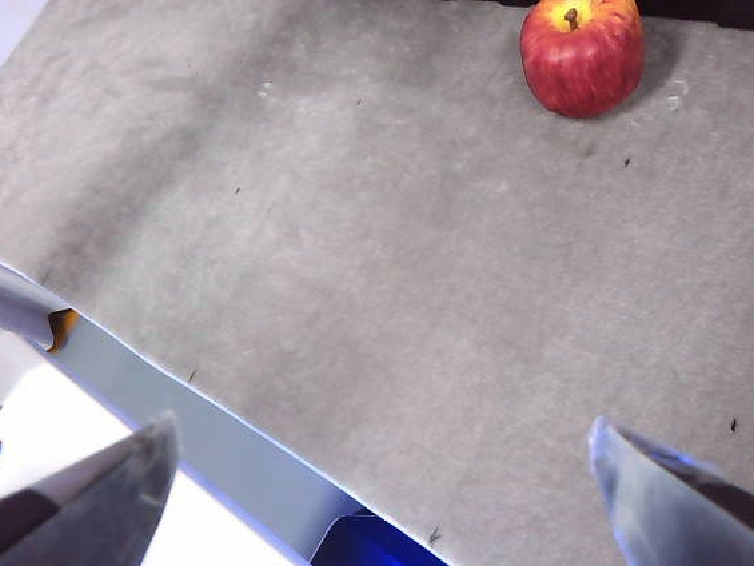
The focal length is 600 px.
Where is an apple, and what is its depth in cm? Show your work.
Pixel: (582, 46)
Opposite edges: (522, 59), (642, 59)
Size in pixels = 642 - 522 = 120 px
Actual size: about 6.7 cm
Distance from the camera = focal length * actual size / size in pixels = 600 * 6.7 / 120 = 33.5 cm
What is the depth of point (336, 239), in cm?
43.4
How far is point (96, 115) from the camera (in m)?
0.620
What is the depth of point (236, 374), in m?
0.427
